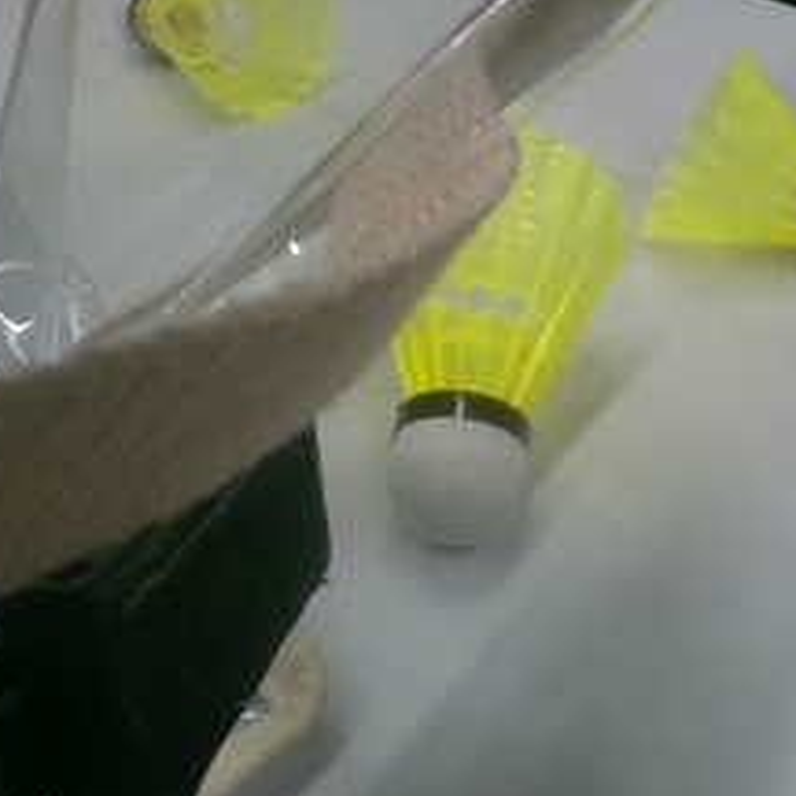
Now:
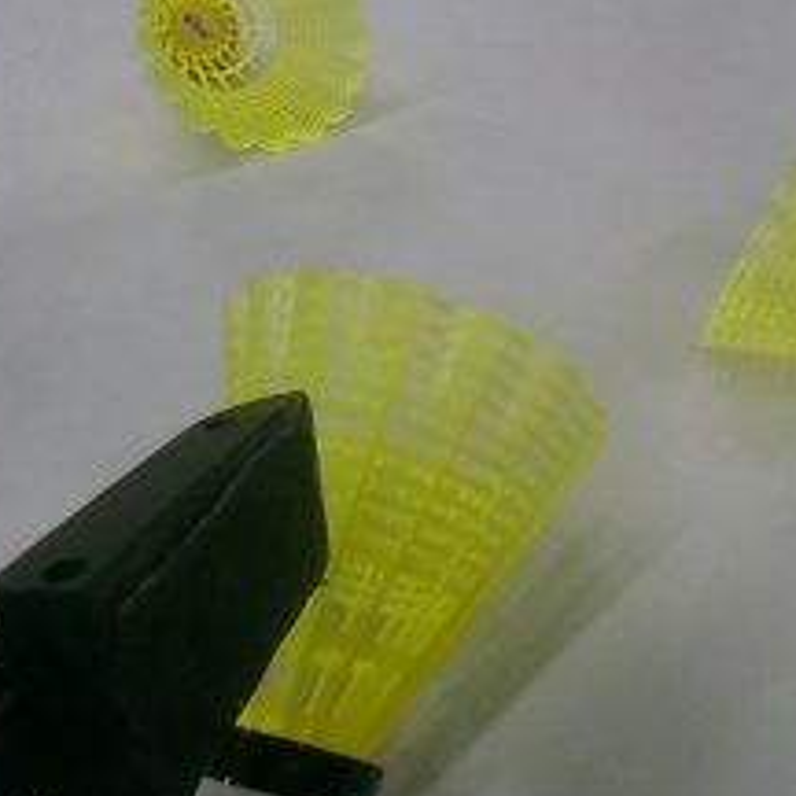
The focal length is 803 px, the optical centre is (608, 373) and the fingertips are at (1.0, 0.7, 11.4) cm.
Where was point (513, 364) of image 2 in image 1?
[587, 184]
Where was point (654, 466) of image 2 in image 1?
[631, 309]
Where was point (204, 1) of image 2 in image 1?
[180, 1]
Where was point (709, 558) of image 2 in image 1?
[684, 356]
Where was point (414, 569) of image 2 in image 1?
[542, 304]
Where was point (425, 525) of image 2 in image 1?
[549, 276]
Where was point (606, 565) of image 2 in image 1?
[618, 362]
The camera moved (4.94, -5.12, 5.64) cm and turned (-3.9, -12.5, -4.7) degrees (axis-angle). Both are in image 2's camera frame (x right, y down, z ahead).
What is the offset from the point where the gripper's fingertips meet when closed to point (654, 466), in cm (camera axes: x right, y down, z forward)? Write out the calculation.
In image 1: (631, 309)
Lens distortion: small
Without the rotation = (631, 309) rotated by (3.9, 12.5, 4.7) degrees = (819, 260)
Parallax in y = 260 − 466 = -206 px
Pixels from centre = 260 − 373 = -113 px
Depth = (focal length × move down − pixels from centre × move ahead) / parallax = (803 × (-5.12) − (-113) × 5.64) / (-206) = (-4111.36 − (-637.32)) / (-206) = -3474.04 / (-206) = 16.9 cm
Right of the camera = (x − centre x) × depth / focal length = (654 − 608) × 16.9 / 803 = 1.0 cm
Down from the camera = (y − centre y) × depth / focal length = (466 − 373) × 16.9 / 803 = 2.0 cm
From the fingertips = (right, down, depth) − fingertips = (1.0, 2.0, 16.9) − (1.0, 0.7, 11.4) = (0.0, 1.3, 5.5) cm
Between the fingers? no
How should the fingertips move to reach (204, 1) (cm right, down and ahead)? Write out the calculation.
In image 1: (180, 1)
Lens distortion: small
Without the rotation = (180, 1) rotated by (3.9, 12.5, 4.7) degrees = (405, -59)
Parallax in x = 405 − 204 = 201 px
Pixels from centre = 405 − 608 = -203 px
Depth = (focal length × move right − pixels from centre × move ahead) / parallax = (803 × 4.94 − (-203) × 5.64) / 201 = (3966.82 − (-1144.92)) / 201 = 5111.74 / 201 = 25.4 cm
Right of the camera ≈ -12.9 cm
Down from the camera ≈ -11.9 cm
From the fingertips = (right, down, depth) − fingertips = (-12.9, -11.9, 25.4) − (1.0, 0.7, 11.4) = (-13.9, -12.6, 14.0) cm
Between the fingers? no
